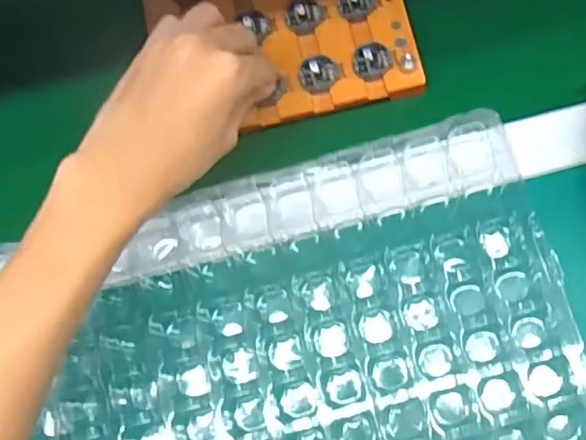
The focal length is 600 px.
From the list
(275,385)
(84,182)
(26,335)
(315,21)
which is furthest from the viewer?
(315,21)

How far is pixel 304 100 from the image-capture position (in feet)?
1.486

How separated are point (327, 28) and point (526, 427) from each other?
31.5 cm

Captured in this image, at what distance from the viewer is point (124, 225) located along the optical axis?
1.129 ft

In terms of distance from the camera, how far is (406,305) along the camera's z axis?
39.3 centimetres

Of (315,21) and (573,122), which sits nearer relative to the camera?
(573,122)

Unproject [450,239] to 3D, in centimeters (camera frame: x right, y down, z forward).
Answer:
(10.9, 1.3, 40.5)

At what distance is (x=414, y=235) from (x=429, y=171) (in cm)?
4.5

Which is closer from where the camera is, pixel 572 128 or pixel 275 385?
pixel 275 385

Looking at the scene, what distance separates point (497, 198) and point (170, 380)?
24.7 cm

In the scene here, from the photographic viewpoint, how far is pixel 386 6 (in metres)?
0.464

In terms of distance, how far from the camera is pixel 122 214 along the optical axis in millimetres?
340

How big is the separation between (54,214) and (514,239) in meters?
0.275

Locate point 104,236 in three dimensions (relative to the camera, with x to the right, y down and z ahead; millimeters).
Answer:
(-97, 10, 334)

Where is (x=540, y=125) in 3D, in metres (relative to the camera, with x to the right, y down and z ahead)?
(0.180, -0.069, 0.428)

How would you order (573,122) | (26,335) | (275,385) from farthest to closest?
(573,122) > (275,385) > (26,335)

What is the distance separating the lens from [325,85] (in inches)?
17.78

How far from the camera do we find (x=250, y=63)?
0.376 meters

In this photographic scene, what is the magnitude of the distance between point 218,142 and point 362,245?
11.7cm

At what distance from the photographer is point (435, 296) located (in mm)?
393

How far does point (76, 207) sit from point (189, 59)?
0.102m

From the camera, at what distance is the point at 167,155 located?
34.8cm

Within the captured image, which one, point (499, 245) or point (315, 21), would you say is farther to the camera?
point (315, 21)
